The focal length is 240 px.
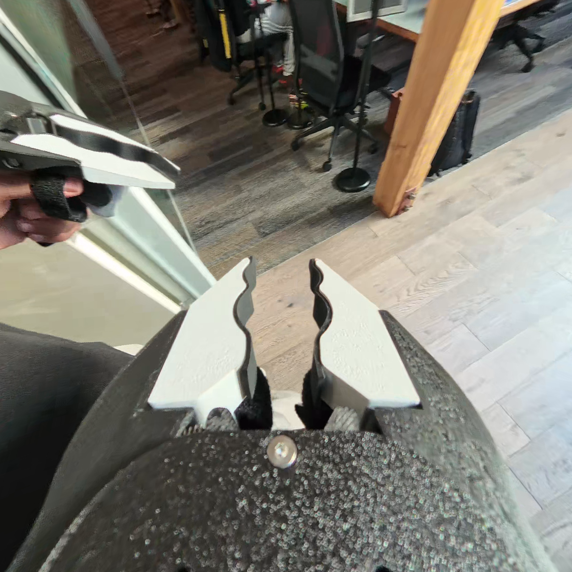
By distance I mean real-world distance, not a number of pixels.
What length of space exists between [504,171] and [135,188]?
220.1 centimetres

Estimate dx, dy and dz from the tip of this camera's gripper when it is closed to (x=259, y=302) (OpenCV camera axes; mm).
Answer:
(-155, 116, 1279)

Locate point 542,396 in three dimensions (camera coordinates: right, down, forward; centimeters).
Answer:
(112.2, 48.2, 105.1)

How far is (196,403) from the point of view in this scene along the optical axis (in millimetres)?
62

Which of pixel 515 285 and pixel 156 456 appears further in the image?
pixel 515 285

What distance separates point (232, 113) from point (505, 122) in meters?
2.372

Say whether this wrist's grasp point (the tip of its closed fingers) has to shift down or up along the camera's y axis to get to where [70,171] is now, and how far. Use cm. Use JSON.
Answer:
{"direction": "up", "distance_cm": 7.1}

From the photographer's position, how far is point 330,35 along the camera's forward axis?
1.263 meters

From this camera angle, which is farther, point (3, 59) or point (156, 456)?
point (3, 59)

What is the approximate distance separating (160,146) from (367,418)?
2.932m

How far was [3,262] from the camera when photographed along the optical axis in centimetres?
59.4

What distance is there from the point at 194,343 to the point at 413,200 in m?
1.822

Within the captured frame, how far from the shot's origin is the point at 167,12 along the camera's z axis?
4071mm

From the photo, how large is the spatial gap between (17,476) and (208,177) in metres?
2.193

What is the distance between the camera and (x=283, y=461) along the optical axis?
5.2 centimetres

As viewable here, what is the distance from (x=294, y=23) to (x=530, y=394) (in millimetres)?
2340

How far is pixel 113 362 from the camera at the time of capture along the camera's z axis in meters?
0.268

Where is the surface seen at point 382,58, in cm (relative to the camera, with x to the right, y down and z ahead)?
(102.1, -241.2, 254.2)

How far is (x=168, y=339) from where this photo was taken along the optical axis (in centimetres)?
8.1

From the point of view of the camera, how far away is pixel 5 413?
0.179m

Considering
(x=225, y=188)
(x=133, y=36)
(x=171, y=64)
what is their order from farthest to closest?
(x=133, y=36) → (x=171, y=64) → (x=225, y=188)

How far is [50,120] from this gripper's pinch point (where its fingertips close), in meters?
0.234

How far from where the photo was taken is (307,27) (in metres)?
1.378

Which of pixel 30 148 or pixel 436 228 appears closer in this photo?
pixel 30 148

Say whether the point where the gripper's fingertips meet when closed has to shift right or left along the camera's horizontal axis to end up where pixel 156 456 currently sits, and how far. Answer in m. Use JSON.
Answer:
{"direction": "left", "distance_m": 0.026}

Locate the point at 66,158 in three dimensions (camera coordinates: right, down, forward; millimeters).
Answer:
(-160, -93, 175)

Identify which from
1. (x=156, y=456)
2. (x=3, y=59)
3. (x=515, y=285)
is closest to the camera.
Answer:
(x=156, y=456)
